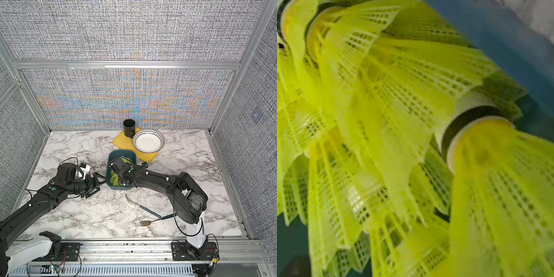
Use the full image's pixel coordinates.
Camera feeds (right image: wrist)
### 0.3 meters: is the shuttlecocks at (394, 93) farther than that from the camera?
No

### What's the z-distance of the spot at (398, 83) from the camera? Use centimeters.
The depth is 11.7 centimeters.

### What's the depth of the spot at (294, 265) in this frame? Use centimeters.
The camera is 9.3 centimeters from the spot at (294, 265).

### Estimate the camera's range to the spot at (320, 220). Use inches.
I'd say 6.4 inches.

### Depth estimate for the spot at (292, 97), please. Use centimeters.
15.8 centimeters from the camera.

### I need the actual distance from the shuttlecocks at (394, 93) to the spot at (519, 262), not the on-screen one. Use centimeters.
Looks like 5.7 centimeters.

